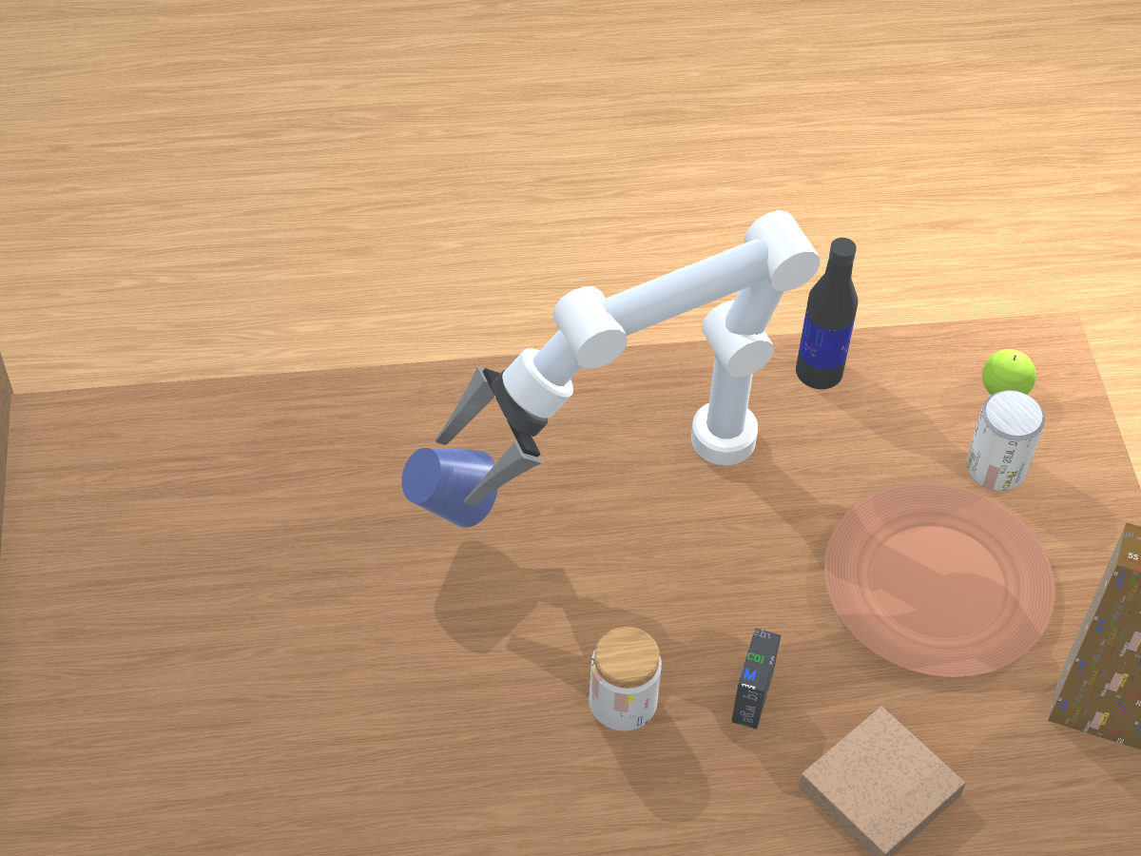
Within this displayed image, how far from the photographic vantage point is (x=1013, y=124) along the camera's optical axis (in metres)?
3.727

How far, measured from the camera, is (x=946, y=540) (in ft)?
7.676

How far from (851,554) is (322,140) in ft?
5.578

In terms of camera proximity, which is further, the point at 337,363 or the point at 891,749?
the point at 337,363

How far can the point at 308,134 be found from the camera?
3.669m

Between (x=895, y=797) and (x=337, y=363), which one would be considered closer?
(x=895, y=797)

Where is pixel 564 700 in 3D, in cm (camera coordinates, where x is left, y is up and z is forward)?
(0.7, -30.4, 220.3)

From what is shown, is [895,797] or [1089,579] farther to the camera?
[1089,579]

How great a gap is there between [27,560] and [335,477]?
14.57 inches

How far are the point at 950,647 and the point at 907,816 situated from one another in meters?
0.236

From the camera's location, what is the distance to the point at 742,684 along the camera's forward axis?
2.125 meters

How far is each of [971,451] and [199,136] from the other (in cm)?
182.3

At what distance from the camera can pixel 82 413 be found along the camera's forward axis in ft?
7.974

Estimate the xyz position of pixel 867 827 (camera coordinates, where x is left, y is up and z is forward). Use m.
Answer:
(-0.313, -0.421, 2.083)

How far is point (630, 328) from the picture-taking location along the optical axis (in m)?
2.134

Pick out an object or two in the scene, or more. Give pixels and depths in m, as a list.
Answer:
- cup [448,483]: 2.206 m
- plate [939,579]: 2.306 m

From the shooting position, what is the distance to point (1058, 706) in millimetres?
2171

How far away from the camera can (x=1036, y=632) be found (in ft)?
7.397
